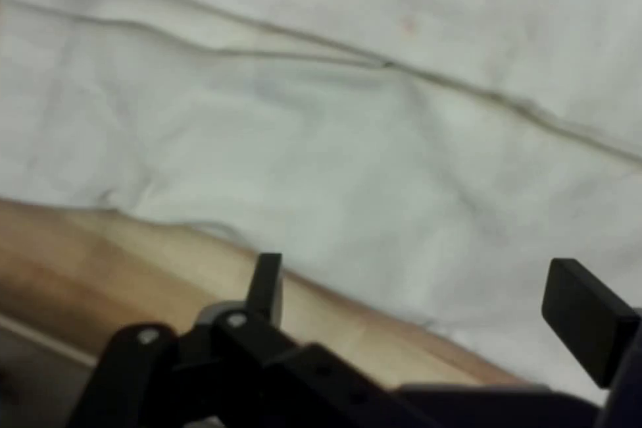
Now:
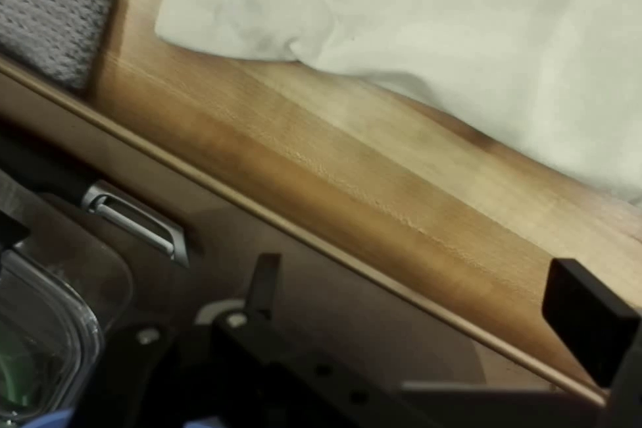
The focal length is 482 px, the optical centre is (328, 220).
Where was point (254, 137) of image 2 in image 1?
[76, 280]
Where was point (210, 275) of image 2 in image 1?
[27, 426]
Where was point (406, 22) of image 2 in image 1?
[217, 177]
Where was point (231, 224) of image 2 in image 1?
[51, 369]
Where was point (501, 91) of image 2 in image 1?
[305, 237]
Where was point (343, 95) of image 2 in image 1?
[165, 238]
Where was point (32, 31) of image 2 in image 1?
out of view
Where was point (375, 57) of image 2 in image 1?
[191, 207]
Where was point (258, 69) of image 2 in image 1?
[76, 215]
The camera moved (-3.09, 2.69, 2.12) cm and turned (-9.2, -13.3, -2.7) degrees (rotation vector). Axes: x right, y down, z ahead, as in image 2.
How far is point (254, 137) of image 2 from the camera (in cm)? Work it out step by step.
Same point in image 1: (76, 280)
Lens distortion: small
Without the rotation = (76, 280) rotated by (9.2, 13.3, 2.7) degrees = (206, 192)
Parallax in y = 192 - 137 = 55 px
Pixels from centre = 192 - 220 = -28 px
Depth = (focal length * move down - pixels from centre * move ahead) / parallax = (482 * 2.69 - (-28) * 2.12) / 55 = (1296.58 - (-59.36)) / 55 = 1355.94 / 55 = 24.7 cm
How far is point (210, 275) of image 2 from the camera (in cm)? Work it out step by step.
Same point in image 1: (27, 426)
Lens distortion: small
Without the rotation = (27, 426) rotated by (9.2, 13.3, 2.7) degrees = (169, 314)
Parallax in x = 169 - 210 = -41 px
Pixels from centre = 169 - 328 = -159 px
Depth = (focal length * move right - pixels from centre * move ahead) / parallax = (482 * (-3.09) - (-159) * 2.12) / (-41) = (-1489.38 - (-337.08)) / (-41) = -1152.3 / (-41) = 28.1 cm
